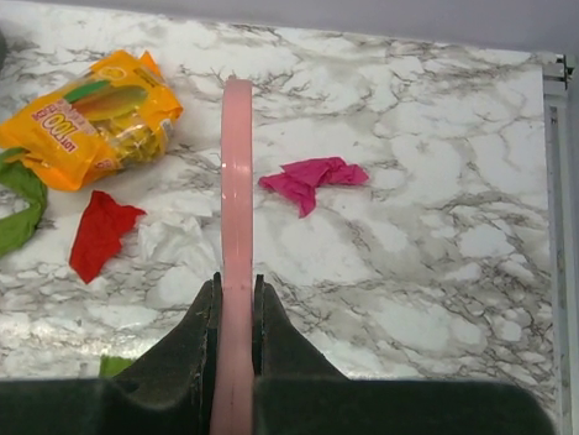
Please tell me the depth of the surface at (519, 298) as seen from the camera. Reply in plain English. Looking through the camera, the surface at (519, 298) is about 51.9 centimeters away.
From the camera's point of view, which is nearer: the surface at (461, 350) or the surface at (557, 148)? Reply in plain English. Between the surface at (557, 148) and the surface at (461, 350), the nearer to the camera turns out to be the surface at (461, 350).
Camera-wise, the surface at (575, 334) or the surface at (64, 9), which is closer? Reply in plain English. Checking the surface at (575, 334) against the surface at (64, 9), the one with less depth is the surface at (575, 334).
